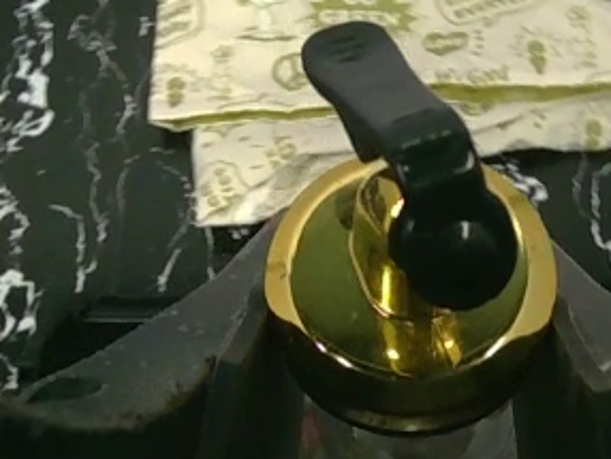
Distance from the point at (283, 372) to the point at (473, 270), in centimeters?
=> 2.7 cm
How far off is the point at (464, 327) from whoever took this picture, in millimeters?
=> 105 mm
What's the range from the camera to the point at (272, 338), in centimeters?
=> 10.4 cm
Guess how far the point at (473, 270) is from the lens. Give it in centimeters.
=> 10.2 cm
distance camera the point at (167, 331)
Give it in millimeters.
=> 97 mm
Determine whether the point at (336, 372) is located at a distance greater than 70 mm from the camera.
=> yes
